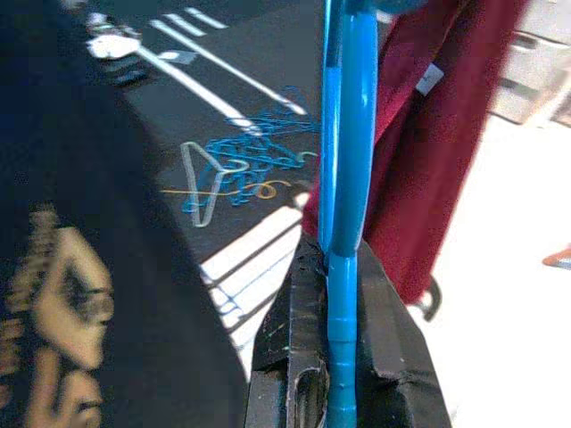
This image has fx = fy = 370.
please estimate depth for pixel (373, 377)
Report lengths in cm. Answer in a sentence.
The z-distance from the camera to pixel (373, 377) is 6.1 centimeters.

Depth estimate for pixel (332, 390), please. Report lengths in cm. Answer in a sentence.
The camera's distance to pixel (332, 390) comes out to 6.7 centimeters.

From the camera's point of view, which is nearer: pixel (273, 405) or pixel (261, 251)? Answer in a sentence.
Between pixel (273, 405) and pixel (261, 251), the one that comes first in depth is pixel (273, 405).

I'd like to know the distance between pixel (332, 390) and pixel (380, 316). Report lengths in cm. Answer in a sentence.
A string stretched from pixel (332, 390) to pixel (380, 316) would measure 1.6 centimeters.

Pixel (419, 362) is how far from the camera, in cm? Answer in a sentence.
From where the picture was taken, pixel (419, 362) is about 6.4 centimeters away.

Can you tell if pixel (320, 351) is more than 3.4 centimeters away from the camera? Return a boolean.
True

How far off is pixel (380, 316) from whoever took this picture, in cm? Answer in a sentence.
The depth of pixel (380, 316) is 6.9 centimeters.

